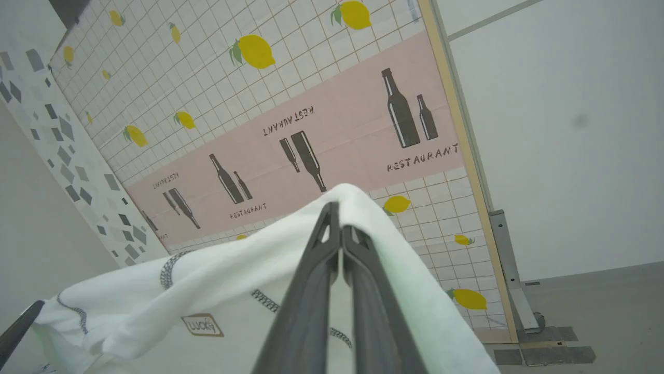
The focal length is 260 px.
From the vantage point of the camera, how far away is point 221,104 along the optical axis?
29.24 inches

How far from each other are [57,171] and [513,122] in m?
1.945

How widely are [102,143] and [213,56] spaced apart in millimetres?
696

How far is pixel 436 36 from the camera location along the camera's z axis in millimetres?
512

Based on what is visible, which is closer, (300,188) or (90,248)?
(300,188)

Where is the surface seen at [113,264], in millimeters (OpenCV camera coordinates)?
(-1220, 441, 1395)

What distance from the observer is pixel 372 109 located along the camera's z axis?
611 millimetres

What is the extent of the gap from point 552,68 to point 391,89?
1.343 ft

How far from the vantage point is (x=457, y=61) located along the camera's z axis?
0.660 meters

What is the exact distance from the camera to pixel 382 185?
678 mm

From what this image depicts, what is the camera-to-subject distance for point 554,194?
71.3 centimetres

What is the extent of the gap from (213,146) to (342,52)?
0.499m

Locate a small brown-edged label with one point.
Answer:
[203,326]

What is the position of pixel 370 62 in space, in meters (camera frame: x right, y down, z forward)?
(0.086, -0.275, 0.573)

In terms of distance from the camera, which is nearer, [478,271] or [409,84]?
[409,84]

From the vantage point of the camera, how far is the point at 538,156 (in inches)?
27.08

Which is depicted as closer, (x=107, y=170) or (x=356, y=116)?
(x=356, y=116)

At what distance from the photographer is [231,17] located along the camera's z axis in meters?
0.630

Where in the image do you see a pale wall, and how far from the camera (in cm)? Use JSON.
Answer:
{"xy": [570, 129], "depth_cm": 64.1}
